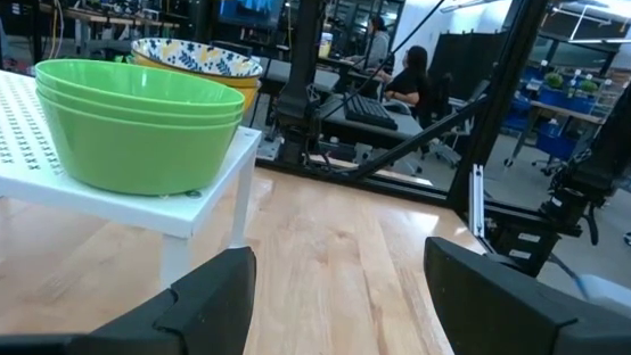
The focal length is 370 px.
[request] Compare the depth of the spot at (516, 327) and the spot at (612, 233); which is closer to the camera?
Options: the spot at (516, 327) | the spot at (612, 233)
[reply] the spot at (516, 327)
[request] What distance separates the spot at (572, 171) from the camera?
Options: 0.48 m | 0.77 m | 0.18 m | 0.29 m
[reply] 0.77 m
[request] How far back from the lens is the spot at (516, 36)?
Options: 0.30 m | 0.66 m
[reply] 0.66 m
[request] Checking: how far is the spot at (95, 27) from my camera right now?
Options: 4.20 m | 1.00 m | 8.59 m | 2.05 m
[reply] 4.20 m
